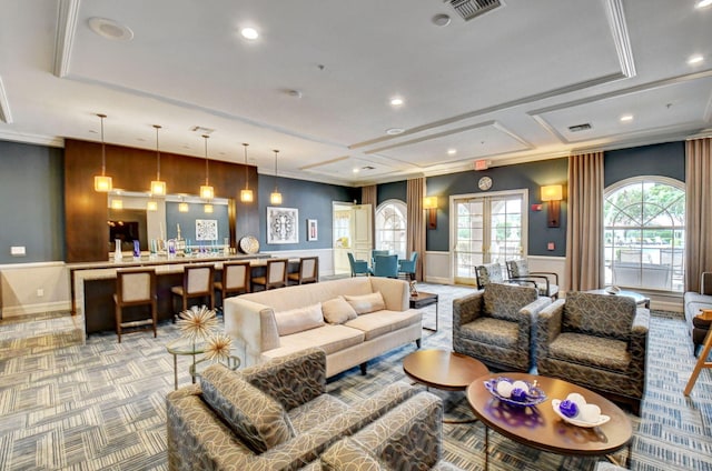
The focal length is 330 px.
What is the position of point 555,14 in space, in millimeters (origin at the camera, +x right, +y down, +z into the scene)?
(1474, -1630, 2426)

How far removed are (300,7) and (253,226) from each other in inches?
237

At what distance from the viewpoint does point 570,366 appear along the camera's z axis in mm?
2789

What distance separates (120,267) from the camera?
213 inches

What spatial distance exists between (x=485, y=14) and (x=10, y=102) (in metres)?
5.35

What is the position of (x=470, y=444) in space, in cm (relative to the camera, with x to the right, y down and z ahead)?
(78, 144, 226)

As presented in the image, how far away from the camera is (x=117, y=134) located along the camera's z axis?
5.31m

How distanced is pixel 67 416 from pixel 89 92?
326cm

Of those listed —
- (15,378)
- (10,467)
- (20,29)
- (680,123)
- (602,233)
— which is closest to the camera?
(10,467)

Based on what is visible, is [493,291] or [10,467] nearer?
[10,467]

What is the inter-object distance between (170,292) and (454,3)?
5270mm

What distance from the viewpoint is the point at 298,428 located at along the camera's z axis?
1750 mm

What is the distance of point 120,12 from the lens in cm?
234

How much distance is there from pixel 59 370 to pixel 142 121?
10.7 feet

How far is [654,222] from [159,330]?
831 centimetres

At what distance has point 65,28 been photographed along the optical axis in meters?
2.48

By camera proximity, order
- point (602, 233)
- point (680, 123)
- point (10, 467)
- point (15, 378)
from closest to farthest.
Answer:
point (10, 467) < point (15, 378) < point (680, 123) < point (602, 233)

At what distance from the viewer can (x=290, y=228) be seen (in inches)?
353

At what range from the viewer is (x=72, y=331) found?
4672mm

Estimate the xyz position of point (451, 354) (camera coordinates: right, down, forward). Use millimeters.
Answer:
(843, 1060, 2914)

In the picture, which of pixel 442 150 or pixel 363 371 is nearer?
pixel 363 371

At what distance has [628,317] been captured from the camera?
9.66 feet

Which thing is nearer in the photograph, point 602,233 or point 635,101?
point 635,101
